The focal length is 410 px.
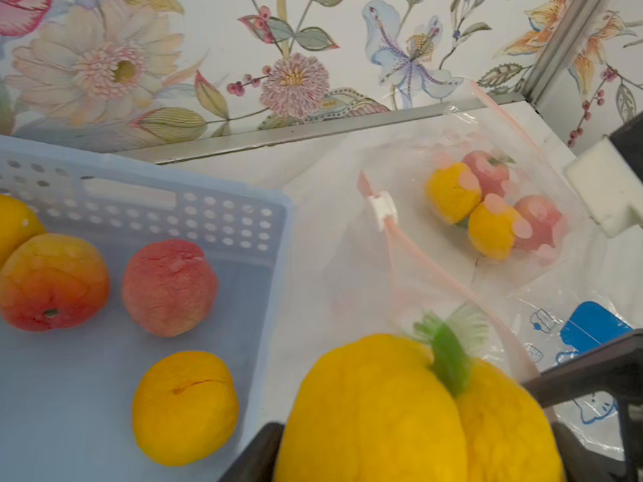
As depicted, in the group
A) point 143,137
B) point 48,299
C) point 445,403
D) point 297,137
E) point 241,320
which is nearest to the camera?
point 445,403

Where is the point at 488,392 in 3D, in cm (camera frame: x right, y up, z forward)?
(3.5, -2.9, 8.2)

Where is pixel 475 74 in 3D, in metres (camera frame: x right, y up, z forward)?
(0.261, 0.265, 0.650)

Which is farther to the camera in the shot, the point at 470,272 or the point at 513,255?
the point at 470,272

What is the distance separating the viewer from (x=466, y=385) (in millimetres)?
83

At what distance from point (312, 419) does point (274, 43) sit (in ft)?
1.518

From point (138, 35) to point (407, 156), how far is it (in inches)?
12.08

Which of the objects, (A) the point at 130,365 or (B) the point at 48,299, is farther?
(A) the point at 130,365

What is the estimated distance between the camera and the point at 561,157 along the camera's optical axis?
59.3cm

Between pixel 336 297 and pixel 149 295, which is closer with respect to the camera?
pixel 149 295

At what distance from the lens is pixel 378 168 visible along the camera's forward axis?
0.511 m

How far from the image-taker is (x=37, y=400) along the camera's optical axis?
339mm

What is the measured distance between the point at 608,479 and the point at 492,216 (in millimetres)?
372

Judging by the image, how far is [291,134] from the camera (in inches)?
21.40

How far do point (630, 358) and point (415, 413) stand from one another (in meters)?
0.104

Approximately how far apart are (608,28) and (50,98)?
0.738 meters

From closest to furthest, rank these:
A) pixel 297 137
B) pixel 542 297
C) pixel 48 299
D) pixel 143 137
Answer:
pixel 48 299, pixel 542 297, pixel 143 137, pixel 297 137

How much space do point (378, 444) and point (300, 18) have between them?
475 mm

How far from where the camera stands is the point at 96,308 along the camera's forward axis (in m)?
0.354

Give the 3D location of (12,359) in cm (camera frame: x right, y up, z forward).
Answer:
(-20.7, -7.5, 35.1)

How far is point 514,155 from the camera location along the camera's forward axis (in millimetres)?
560

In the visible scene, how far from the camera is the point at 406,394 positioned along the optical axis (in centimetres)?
7.8

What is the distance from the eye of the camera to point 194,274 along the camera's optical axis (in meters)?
0.347
